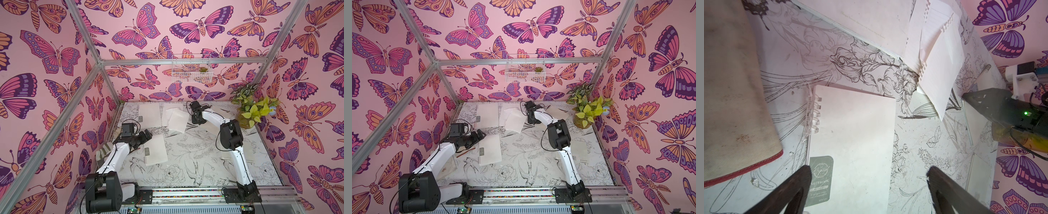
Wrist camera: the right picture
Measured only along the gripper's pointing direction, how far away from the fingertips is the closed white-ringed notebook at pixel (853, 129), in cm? 9.0 cm
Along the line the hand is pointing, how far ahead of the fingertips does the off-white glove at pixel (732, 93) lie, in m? 0.040 m
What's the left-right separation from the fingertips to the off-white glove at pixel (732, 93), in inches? 4.9 in left
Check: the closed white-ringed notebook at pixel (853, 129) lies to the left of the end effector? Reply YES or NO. YES
